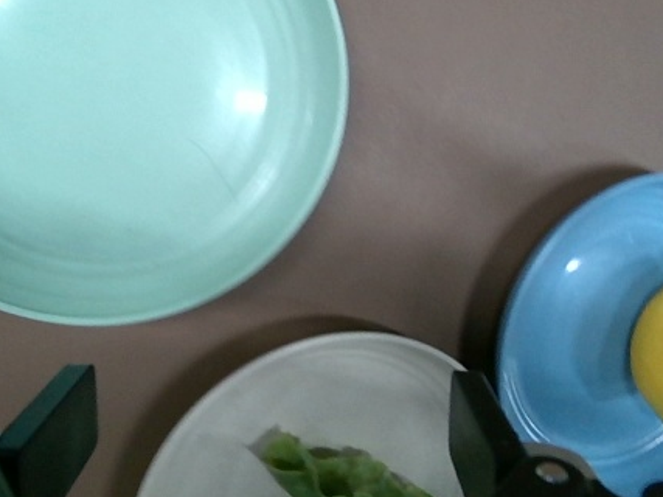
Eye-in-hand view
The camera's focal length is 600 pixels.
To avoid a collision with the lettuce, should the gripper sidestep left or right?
left
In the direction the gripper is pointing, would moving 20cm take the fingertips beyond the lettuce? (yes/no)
Yes
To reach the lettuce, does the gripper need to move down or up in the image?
down
